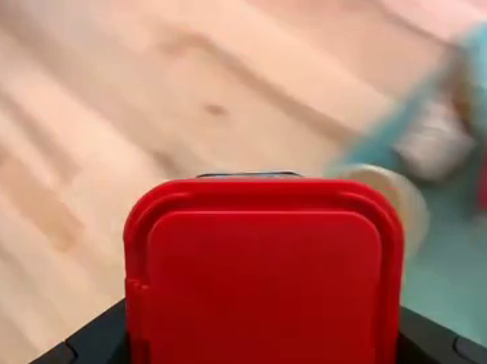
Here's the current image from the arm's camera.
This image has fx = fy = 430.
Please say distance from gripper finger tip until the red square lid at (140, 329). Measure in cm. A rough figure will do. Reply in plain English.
Around 4cm to the red square lid at (140, 329).
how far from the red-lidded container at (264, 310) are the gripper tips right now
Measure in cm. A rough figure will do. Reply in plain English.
approx 4cm
